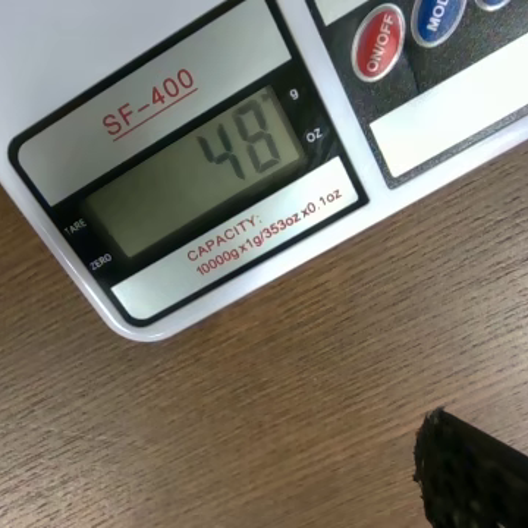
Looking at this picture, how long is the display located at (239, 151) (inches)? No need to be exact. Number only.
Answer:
2
